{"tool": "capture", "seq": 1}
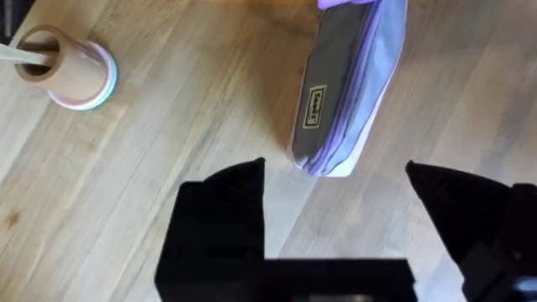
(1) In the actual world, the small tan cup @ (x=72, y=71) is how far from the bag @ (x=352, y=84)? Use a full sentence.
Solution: Taking depth into account, the small tan cup @ (x=72, y=71) and the bag @ (x=352, y=84) are 266 mm apart.
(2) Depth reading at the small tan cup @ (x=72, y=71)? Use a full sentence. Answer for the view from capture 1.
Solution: The depth of the small tan cup @ (x=72, y=71) is 299 mm.
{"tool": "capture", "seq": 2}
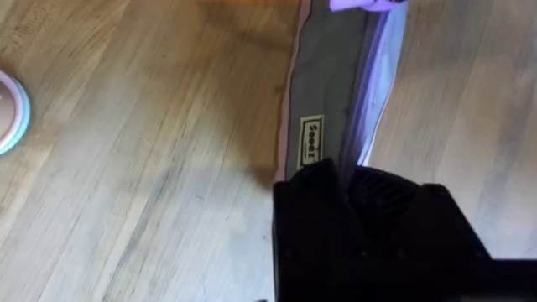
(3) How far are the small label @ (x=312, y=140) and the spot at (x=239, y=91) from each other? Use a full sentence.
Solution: The distance of the small label @ (x=312, y=140) from the spot at (x=239, y=91) is about 97 mm.
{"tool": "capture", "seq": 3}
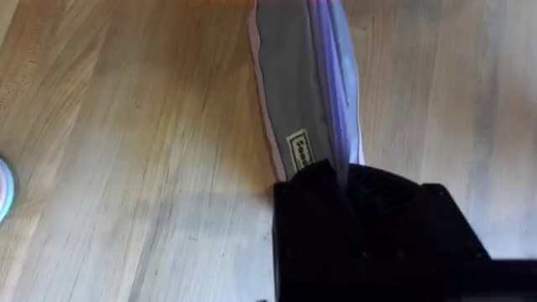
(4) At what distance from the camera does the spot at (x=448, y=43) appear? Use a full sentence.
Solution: Seen from the camera, the spot at (x=448, y=43) lies at a depth of 310 mm.
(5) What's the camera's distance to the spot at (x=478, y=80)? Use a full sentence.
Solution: The z-distance from the camera to the spot at (x=478, y=80) is 304 mm.
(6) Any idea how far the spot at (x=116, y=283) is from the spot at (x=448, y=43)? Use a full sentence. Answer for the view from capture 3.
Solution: In the real scene, the spot at (x=116, y=283) and the spot at (x=448, y=43) are separated by 384 mm, point to point.
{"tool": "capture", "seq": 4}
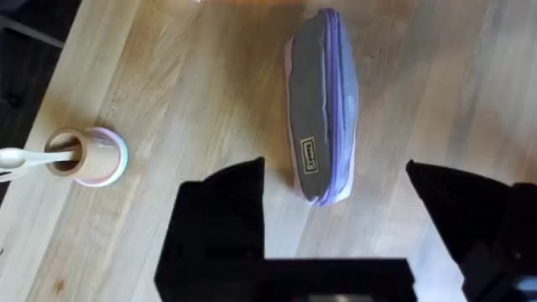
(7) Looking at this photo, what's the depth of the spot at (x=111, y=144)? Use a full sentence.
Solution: The spot at (x=111, y=144) lies at roughly 394 mm from the camera.
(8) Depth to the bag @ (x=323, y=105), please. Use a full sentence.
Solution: The photo places the bag @ (x=323, y=105) at a depth of 311 mm.
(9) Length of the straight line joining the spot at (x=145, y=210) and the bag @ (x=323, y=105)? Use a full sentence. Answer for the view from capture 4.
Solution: The vector from the spot at (x=145, y=210) to the bag @ (x=323, y=105) has a length of 271 mm.
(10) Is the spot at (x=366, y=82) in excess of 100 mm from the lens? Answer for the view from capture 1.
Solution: yes
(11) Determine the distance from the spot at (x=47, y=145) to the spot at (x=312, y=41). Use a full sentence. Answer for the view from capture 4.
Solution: A string stretched from the spot at (x=47, y=145) to the spot at (x=312, y=41) would measure 325 mm.
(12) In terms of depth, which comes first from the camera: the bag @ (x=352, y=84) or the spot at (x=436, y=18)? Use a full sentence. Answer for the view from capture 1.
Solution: Depth-wise, of the bag @ (x=352, y=84) and the spot at (x=436, y=18), the nearer is the bag @ (x=352, y=84).
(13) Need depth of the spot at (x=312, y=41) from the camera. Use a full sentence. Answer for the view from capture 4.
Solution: The camera is separated from the spot at (x=312, y=41) by 327 mm.
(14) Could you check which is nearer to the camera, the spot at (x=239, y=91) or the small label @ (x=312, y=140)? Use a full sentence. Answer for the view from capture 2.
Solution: In the comparison between the spot at (x=239, y=91) and the small label @ (x=312, y=140), the closer to the camera is the small label @ (x=312, y=140).
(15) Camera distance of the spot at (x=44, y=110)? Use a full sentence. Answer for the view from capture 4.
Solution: The distance between the lens and the spot at (x=44, y=110) is 434 mm.
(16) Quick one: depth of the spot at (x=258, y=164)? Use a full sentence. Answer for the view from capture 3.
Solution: Looking through the camera, the spot at (x=258, y=164) is about 279 mm away.
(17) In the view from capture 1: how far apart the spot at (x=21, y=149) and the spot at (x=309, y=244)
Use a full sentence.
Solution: The Euclidean distance from the spot at (x=21, y=149) to the spot at (x=309, y=244) measures 347 mm.
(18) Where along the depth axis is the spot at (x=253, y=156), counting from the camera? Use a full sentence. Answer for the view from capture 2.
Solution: From where the picture was taken, the spot at (x=253, y=156) is about 271 mm away.
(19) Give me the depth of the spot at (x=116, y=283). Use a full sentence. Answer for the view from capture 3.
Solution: By my estimate, the spot at (x=116, y=283) is 255 mm from the camera.
